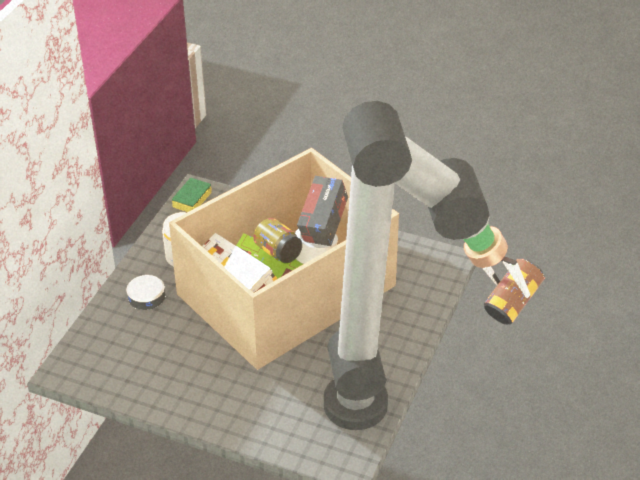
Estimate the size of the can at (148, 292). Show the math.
Actual size ≈ 8.3 cm
Endpoints: (127, 292), (164, 292)
Size in the image = 164 − 127 = 37 px
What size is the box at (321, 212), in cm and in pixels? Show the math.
Actual size ≈ 14.6 cm
Endpoints: (311, 242), (333, 179)
Size in the image = √((333 − 311)² + (242 − 179)²) = 67 px
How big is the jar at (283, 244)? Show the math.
Actual size ≈ 11.0 cm
Endpoints: (258, 225), (298, 255)
Size in the image = √((298 − 258)² + (255 − 225)²) = 50 px
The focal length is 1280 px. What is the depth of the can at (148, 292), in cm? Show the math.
Depth = focal length × actual size / size in the image = 1280 × 8.3 / 37 = 287.1 cm
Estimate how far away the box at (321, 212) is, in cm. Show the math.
Depth = focal length × actual size / size in the image = 1280 × 14.6 / 67 = 278.9 cm
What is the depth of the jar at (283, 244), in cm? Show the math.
Depth = focal length × actual size / size in the image = 1280 × 11.0 / 50 = 281.6 cm
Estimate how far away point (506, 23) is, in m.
5.378
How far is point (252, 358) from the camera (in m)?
2.744
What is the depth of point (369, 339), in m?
2.489
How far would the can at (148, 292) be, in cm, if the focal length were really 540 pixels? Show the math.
Depth = focal length × actual size / size in the image = 540 × 8.3 / 37 = 121.1 cm
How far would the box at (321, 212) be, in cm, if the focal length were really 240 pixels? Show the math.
Depth = focal length × actual size / size in the image = 240 × 14.6 / 67 = 52.3 cm
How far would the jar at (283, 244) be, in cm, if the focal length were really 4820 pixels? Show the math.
Depth = focal length × actual size / size in the image = 4820 × 11.0 / 50 = 1060.4 cm
